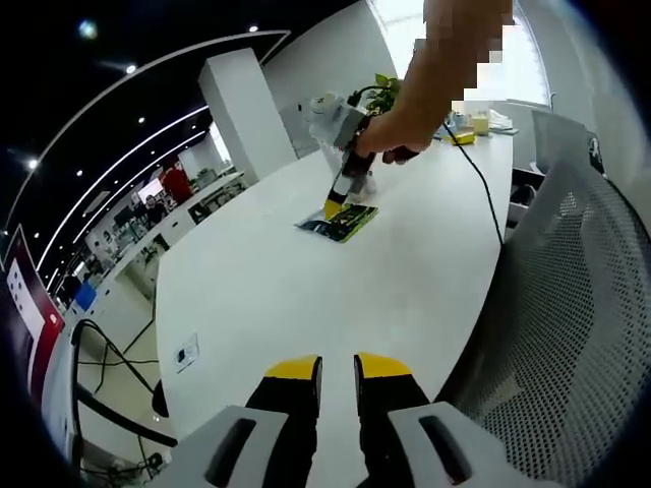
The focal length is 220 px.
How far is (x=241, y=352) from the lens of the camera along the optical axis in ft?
0.82

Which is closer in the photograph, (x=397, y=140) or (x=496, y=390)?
(x=496, y=390)

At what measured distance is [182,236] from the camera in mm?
1868

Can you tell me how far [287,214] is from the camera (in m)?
0.56

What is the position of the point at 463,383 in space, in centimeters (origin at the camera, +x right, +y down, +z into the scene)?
(11.5, 11.4, 14.2)

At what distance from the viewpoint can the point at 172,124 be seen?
3089mm

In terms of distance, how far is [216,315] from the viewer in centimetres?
32.4

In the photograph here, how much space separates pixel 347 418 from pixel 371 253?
0.760 feet

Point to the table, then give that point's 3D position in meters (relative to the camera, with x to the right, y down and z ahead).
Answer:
(305, 295), at (-0.042, 0.056, 0.300)

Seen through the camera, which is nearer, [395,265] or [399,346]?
[399,346]

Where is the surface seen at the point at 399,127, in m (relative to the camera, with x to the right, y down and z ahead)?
(0.078, -0.157, 0.220)

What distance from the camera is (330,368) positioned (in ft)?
0.66

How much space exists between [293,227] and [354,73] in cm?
274.5

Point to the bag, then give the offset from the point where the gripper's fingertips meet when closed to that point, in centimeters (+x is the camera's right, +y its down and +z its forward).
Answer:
(331, 117), offset (-0.3, -23.6, 12.1)

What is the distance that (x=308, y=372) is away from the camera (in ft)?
0.29

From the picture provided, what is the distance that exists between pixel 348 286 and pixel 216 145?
653.0cm

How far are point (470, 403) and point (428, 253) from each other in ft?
0.68

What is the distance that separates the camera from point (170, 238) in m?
1.79

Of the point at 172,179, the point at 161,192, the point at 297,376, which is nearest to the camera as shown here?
the point at 297,376
